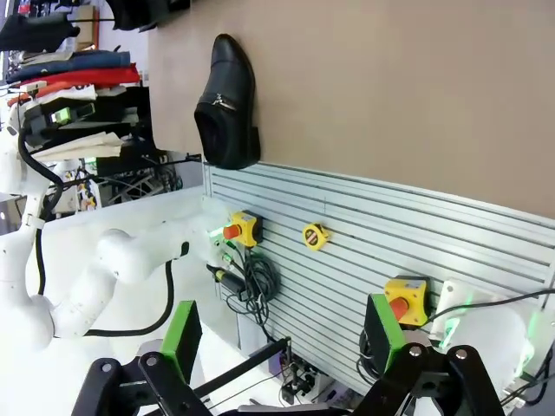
**If you measured both the tape measure and the black shoe, which would turn out narrower? Format: JSON**
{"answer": "tape measure"}

**To reach the black shoe in this image, which way should the tape measure go vertically? Format: JSON**
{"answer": "up"}

**Horizontally in the image, is the tape measure on the left or the right of the black shoe? Format: JSON**
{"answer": "right"}

